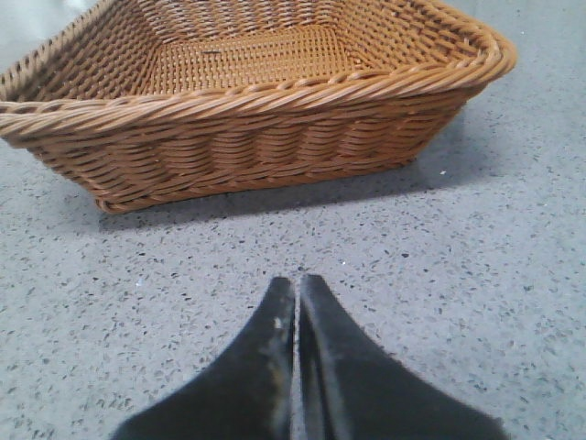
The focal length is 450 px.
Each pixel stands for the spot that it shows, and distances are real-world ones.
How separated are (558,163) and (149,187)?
0.21m

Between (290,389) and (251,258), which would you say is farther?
(251,258)

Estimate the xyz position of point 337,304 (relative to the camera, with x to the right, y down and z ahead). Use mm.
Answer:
(10, 22, 98)

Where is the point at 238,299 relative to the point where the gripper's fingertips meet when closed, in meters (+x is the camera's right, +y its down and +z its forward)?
(-0.022, 0.007, 0.067)

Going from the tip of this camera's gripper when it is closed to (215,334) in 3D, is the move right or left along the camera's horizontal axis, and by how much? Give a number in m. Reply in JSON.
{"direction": "left", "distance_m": 0.029}

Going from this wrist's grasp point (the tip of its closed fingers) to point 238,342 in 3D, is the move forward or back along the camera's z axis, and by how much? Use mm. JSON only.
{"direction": "back", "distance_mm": 41}

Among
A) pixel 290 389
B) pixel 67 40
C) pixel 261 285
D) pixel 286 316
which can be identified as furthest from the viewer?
pixel 67 40

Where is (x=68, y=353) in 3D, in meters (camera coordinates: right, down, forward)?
(-0.084, 0.056, 0.169)

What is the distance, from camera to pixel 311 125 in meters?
0.20

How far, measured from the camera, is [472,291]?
17.6 centimetres

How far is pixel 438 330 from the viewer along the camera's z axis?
0.535ft

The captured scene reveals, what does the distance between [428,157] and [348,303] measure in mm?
120

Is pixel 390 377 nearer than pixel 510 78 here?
Yes

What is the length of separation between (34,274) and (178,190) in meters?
0.07

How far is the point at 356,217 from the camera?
219 mm

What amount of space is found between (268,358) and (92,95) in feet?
0.86

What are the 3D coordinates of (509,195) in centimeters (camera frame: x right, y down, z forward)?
(10.6, -0.3, 22.4)

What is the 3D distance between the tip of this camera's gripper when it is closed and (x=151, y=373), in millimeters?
70

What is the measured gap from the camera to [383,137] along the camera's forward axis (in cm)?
21.5

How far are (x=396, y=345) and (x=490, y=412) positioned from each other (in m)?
0.04

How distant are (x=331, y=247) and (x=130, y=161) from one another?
0.320 ft

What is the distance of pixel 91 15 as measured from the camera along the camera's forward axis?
0.34 meters

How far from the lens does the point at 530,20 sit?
1.532ft

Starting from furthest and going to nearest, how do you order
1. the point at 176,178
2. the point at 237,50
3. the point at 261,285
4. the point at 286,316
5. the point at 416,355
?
the point at 237,50, the point at 176,178, the point at 261,285, the point at 416,355, the point at 286,316

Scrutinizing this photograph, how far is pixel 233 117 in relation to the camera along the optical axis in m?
0.18

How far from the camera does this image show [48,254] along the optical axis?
21.7 centimetres
